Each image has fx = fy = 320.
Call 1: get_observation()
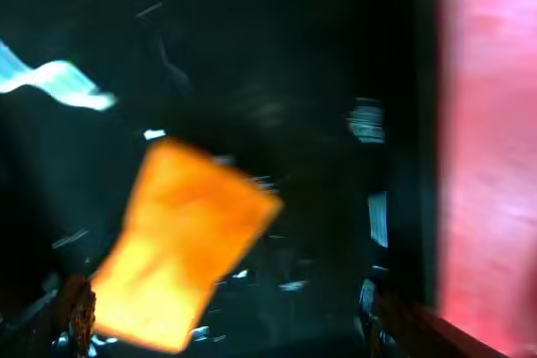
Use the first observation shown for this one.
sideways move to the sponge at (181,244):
0.8 inches to the left.
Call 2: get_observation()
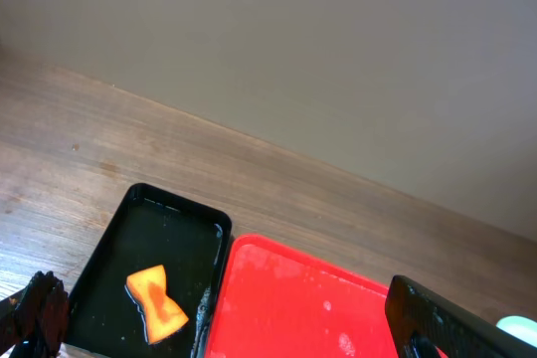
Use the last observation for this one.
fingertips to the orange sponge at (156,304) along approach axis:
9.6 inches.
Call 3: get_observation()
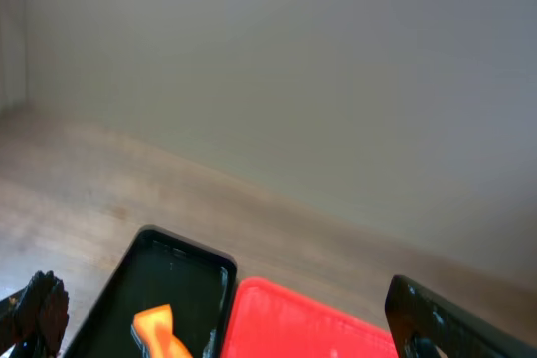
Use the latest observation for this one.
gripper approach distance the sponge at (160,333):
9.2 inches.
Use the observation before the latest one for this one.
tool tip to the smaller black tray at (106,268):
17.0 inches.
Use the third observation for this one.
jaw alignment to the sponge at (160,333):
3.6 inches to the left; 12.3 inches down.
